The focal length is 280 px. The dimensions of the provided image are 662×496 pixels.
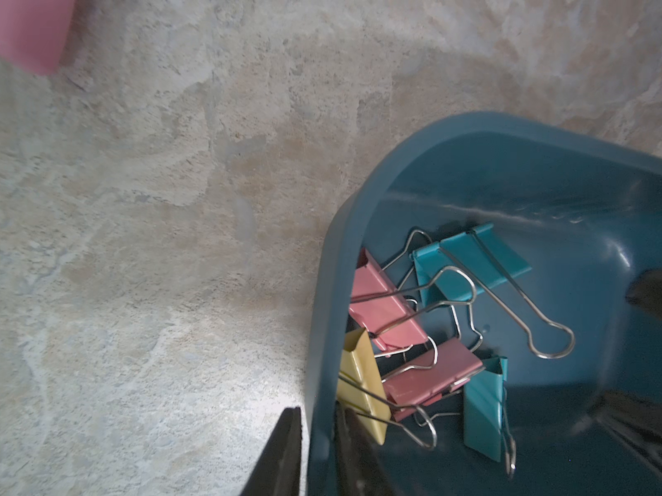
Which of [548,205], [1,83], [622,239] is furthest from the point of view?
[622,239]

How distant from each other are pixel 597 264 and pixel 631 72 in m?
0.110

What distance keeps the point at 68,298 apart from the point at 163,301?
36 mm

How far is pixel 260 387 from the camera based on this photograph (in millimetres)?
137

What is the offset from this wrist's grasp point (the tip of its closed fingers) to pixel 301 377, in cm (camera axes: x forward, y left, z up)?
(4.7, 1.3, -1.0)

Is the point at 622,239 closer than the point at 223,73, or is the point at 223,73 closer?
the point at 223,73

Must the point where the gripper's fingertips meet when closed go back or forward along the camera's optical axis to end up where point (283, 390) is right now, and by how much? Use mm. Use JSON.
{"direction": "forward", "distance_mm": 46}

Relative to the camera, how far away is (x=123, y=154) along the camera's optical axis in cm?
11.2

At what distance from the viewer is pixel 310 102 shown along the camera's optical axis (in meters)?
0.129

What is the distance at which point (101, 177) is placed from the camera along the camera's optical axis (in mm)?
111

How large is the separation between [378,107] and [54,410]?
0.635 feet

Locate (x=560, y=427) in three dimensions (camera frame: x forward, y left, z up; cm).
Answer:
(17.5, -14.4, -10.5)

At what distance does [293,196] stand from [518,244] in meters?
0.131

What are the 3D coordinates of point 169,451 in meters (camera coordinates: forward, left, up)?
(0.129, 0.077, -0.091)

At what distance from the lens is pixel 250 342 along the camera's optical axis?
13.3 cm

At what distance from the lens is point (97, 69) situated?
106 millimetres

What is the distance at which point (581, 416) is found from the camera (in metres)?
0.182

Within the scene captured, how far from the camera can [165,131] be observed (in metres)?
0.115

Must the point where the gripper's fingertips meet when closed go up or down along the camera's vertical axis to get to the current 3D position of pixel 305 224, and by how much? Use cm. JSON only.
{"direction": "up", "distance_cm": 6.3}

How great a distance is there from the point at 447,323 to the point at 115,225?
165 millimetres

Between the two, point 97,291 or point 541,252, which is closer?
point 97,291

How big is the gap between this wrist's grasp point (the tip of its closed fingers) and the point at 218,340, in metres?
0.063

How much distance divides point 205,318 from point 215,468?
0.239 feet

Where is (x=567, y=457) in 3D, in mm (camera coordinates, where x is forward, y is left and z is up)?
(158, -134, -111)

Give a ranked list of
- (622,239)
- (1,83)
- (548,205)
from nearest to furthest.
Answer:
(1,83), (548,205), (622,239)

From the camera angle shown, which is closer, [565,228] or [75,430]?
[75,430]

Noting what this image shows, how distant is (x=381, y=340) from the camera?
5.40 inches
